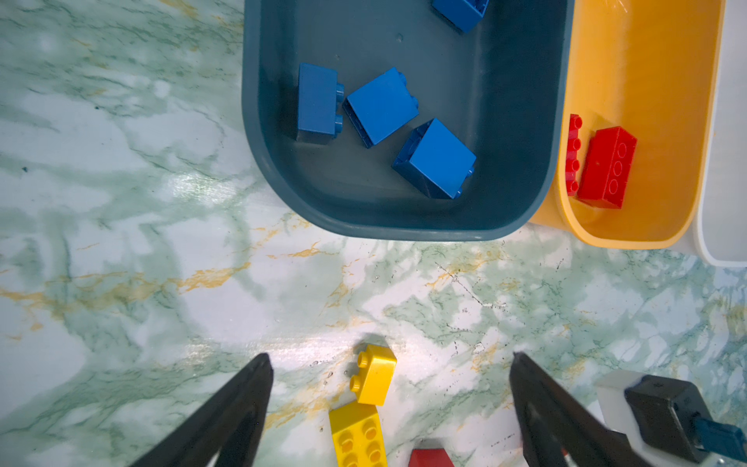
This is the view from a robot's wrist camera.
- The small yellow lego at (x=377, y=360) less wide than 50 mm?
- Yep
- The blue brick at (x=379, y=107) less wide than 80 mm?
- Yep
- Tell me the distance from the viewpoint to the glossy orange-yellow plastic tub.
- 249 mm
